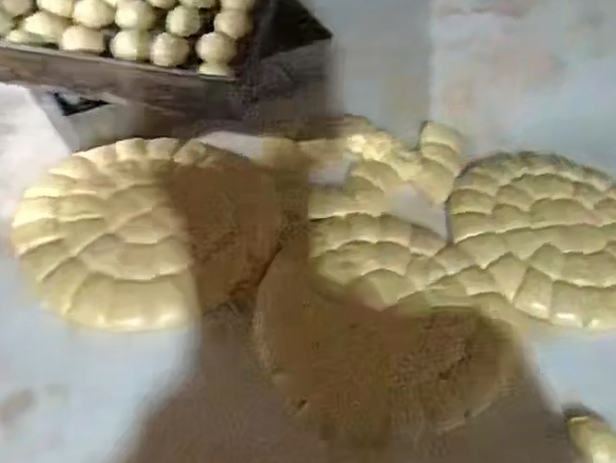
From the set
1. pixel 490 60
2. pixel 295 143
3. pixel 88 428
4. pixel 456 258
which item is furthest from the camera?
pixel 490 60

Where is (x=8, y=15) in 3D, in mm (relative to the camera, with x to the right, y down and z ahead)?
(-410, -296, 924)

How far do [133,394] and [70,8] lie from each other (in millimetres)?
582

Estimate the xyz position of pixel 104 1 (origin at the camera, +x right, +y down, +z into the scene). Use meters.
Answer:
(-0.293, -0.331, 0.971)

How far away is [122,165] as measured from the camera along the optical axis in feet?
2.753

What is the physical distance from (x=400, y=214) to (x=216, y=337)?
0.296 meters

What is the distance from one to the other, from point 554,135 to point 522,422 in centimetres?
58.3

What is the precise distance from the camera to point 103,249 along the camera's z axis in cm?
74.9

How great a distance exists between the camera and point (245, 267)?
0.740 m

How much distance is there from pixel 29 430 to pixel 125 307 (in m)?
0.150

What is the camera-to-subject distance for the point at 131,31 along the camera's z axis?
36.52 inches

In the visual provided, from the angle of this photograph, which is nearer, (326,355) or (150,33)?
(326,355)

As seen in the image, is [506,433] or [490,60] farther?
[490,60]

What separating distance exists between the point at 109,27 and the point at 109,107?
0.154m

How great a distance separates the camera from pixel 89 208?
791 mm

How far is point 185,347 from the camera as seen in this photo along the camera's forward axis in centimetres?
68.3

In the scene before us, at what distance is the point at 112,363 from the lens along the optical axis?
26.37 inches

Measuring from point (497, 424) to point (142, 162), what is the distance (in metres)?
0.521

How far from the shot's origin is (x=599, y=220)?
867mm

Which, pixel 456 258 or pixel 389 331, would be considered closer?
pixel 389 331

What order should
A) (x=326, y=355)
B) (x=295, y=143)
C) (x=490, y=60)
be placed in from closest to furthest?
(x=326, y=355)
(x=295, y=143)
(x=490, y=60)

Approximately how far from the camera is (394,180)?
887mm

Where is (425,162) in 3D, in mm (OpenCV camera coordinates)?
(159, -93, 902)
